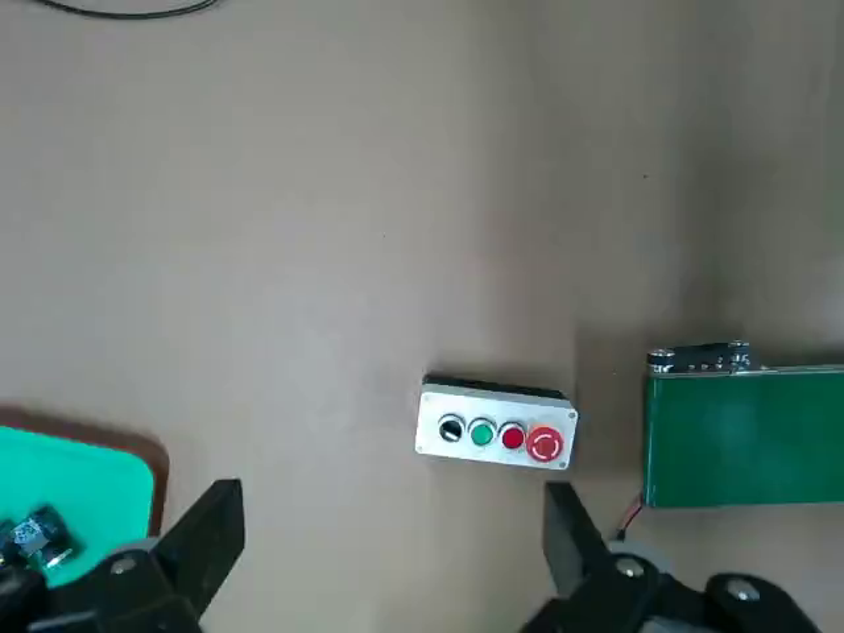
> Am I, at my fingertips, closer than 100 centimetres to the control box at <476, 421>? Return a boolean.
true
